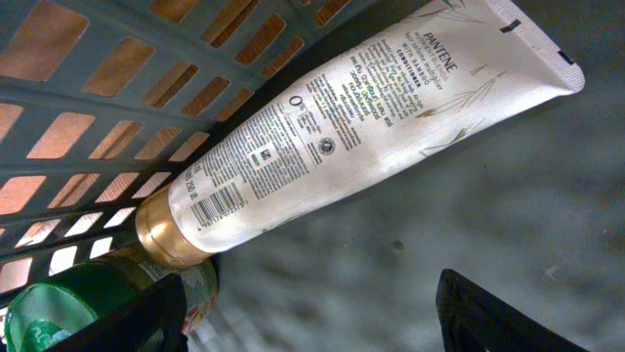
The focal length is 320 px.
(1) Would it be a mistake to describe the barcode at pixel (225,201) as being to the right of the tube at pixel (465,65) in this photo?
Solution: Yes
(2) Which side of the tube at pixel (465,65), right or left in the camera view, faces away from the barcode at pixel (225,201)?
Solution: Right
